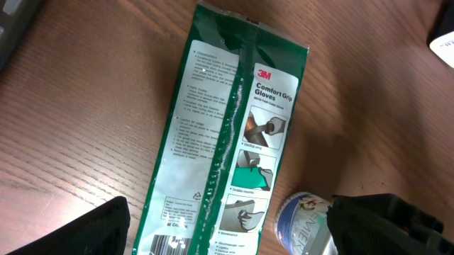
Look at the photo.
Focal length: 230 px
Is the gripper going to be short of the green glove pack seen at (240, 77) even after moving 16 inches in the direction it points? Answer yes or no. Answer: No.
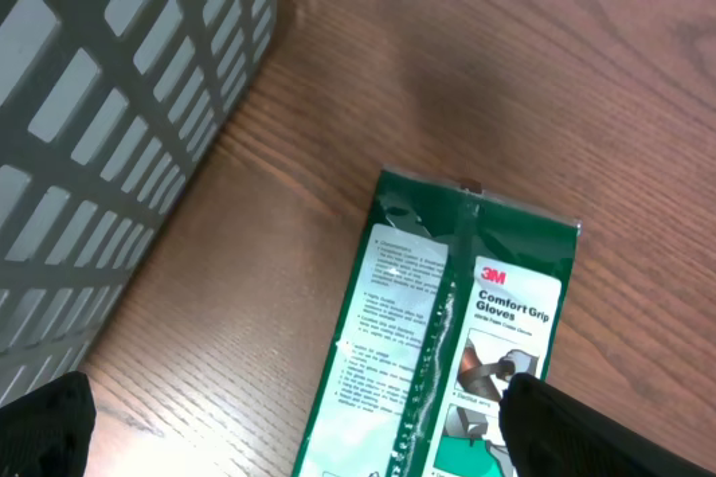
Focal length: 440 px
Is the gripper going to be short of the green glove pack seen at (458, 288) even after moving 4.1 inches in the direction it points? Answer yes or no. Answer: Yes.
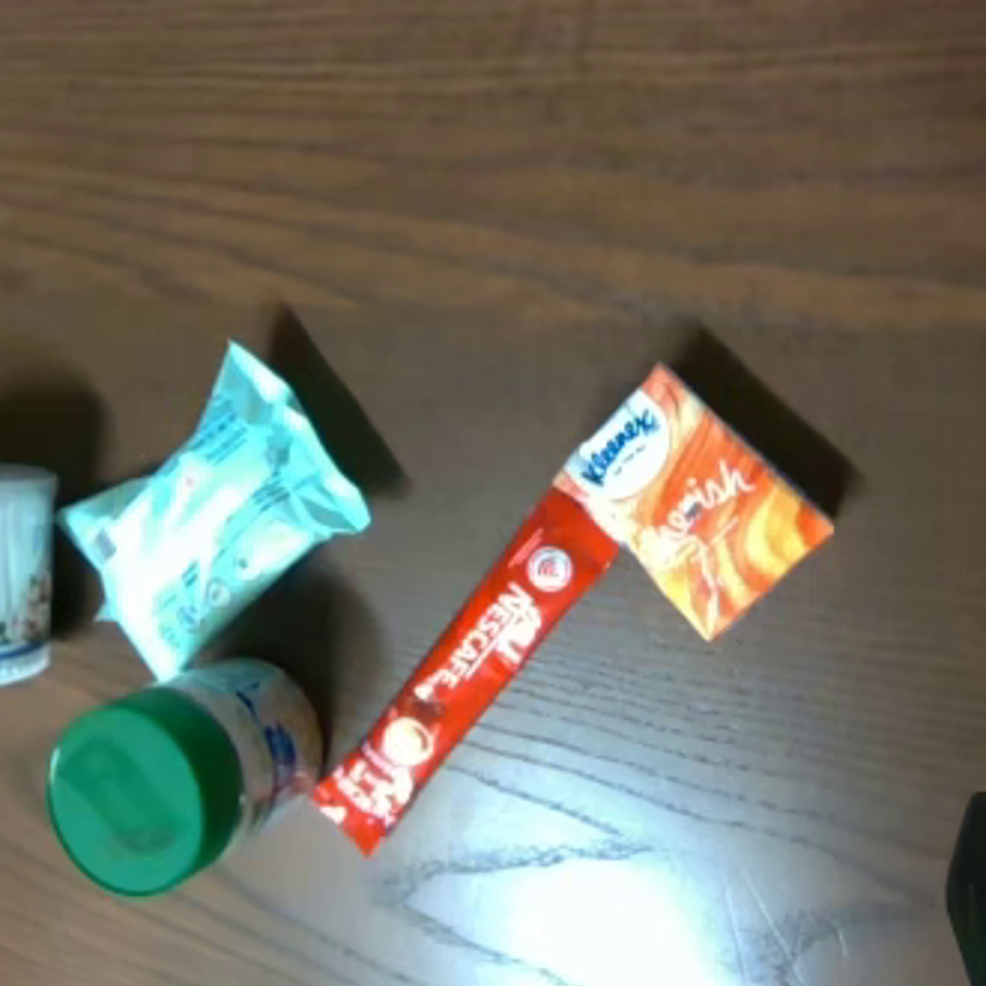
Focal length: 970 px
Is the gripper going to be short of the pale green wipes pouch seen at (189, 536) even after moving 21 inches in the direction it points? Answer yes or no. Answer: No.
